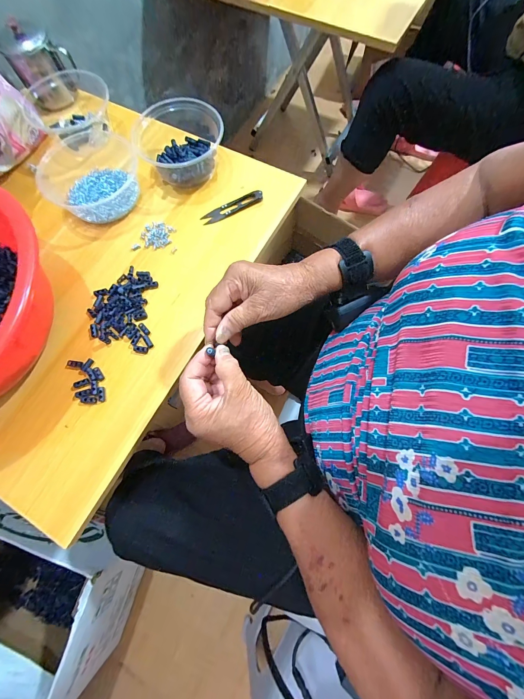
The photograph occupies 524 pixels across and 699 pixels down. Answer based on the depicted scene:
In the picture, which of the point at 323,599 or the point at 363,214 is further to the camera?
the point at 363,214

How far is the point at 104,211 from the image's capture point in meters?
0.428

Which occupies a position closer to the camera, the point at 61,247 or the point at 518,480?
the point at 518,480

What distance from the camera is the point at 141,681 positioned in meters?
0.668

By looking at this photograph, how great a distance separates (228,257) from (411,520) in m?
0.380

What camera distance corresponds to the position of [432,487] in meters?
0.152

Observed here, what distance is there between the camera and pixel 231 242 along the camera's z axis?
1.412 feet

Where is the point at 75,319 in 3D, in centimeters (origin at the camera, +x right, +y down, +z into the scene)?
(-26.3, -4.2, 39.3)

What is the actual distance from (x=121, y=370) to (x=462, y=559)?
37.8 cm

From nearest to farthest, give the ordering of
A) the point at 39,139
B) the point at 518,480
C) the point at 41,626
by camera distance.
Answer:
the point at 518,480 → the point at 39,139 → the point at 41,626

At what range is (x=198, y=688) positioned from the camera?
0.651 meters

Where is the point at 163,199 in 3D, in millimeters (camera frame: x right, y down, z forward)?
(-160, -243, 452)

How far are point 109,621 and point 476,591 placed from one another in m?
0.787

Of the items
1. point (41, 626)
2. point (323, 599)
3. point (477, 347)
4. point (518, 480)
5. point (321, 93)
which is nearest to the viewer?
point (518, 480)

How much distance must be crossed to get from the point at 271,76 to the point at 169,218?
3.994 feet

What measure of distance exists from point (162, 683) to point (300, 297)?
0.961 m

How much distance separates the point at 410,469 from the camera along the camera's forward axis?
0.169 meters

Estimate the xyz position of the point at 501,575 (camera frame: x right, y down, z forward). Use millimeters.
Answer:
(106, 101, 124)

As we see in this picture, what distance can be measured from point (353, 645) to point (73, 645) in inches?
23.17

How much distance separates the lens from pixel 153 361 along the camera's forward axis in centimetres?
37.5

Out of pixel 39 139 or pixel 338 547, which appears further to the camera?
pixel 39 139

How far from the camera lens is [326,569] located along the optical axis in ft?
0.728

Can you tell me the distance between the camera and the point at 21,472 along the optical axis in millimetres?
340
